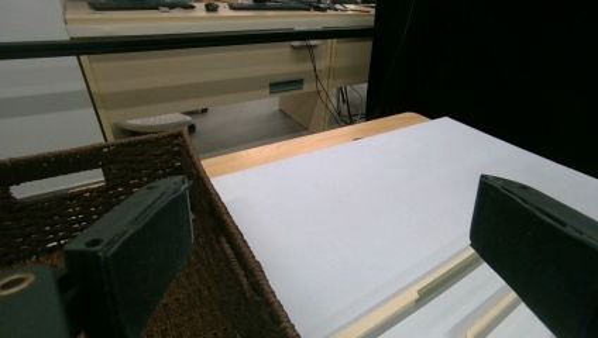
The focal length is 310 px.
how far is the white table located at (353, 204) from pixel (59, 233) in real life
36 cm.
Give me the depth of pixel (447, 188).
49 cm.
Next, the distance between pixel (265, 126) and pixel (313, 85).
48 cm.
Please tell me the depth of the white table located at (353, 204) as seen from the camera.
44 cm.
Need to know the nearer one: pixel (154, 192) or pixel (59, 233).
Pixel (154, 192).
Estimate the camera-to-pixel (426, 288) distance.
32 cm.
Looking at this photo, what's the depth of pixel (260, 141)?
188 cm.
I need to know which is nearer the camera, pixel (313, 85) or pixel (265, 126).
Pixel (313, 85).
